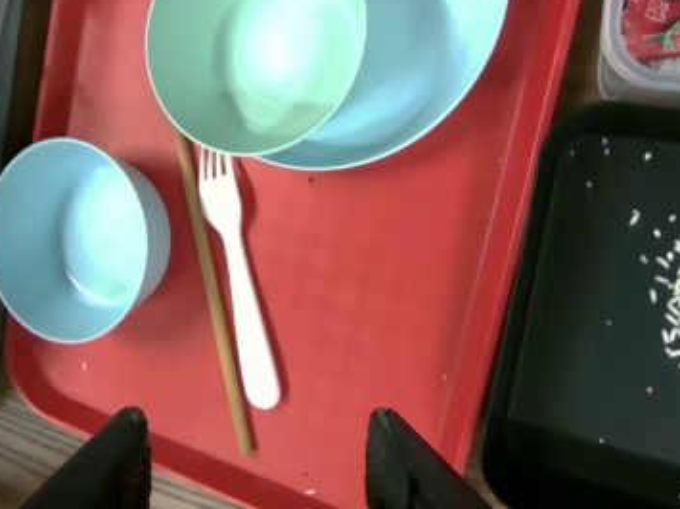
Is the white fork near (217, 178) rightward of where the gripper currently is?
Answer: no
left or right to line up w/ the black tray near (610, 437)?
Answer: For the black tray near (610, 437), it's right.
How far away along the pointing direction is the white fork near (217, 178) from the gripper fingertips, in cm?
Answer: Roughly 26.2 cm.
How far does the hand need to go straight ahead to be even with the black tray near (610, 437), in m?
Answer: Looks like 0.151 m.
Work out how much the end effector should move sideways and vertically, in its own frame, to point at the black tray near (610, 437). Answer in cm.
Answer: It's 16.7 cm right and 15.0 cm down.
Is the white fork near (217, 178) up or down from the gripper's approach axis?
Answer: It's down.
